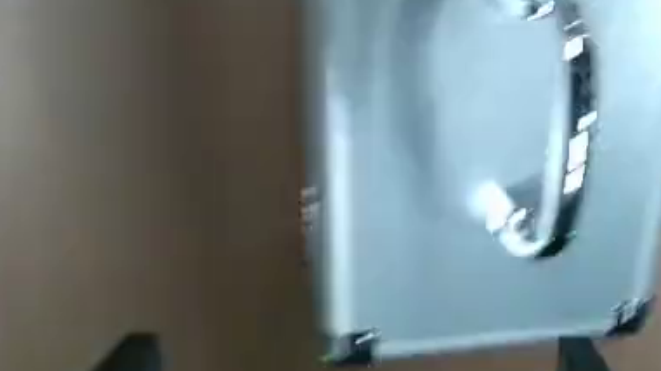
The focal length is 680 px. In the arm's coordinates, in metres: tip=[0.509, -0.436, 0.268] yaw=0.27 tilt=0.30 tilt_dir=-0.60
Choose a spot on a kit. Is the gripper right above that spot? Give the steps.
Kit: pixel (509, 49)
Going straight down, the gripper lands at: (322, 150)
Gap right in the picture ≈ 0.073 m
Gap up in the picture ≈ 0.039 m
Picture right, in the arm's axes = (cos(yaw), sin(yaw)) = (cos(0.27), sin(0.27)) = (0.964, 0.267)
Picture up, in the arm's axes = (-sin(yaw), cos(yaw)) = (-0.267, 0.964)
Move = gap right * picture right + gap up * picture up = 0.073 * (0.964, 0.267) + 0.039 * (-0.267, 0.964) = (0.060, 0.057) m
Goal = tip + move = (0.509, -0.436) + (0.060, 0.057) = (0.569, -0.379) m
Length of the move = sqrt(0.060^2 + 0.057^2) = 0.083 m
Lined up (within 0.02 m)? 0.083 >= 0.02, so no
